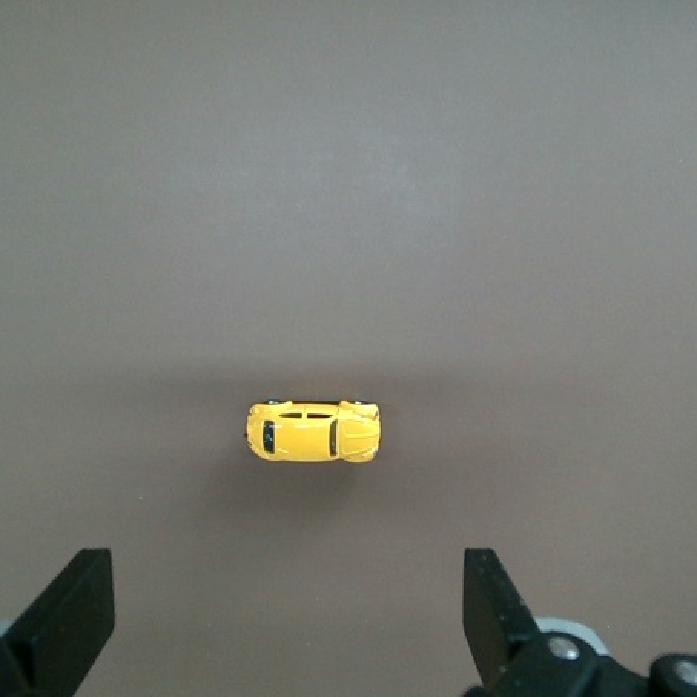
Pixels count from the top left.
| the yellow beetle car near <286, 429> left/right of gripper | left |
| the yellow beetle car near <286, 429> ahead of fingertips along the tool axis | 11 inches |
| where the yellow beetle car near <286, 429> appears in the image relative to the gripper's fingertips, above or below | above |
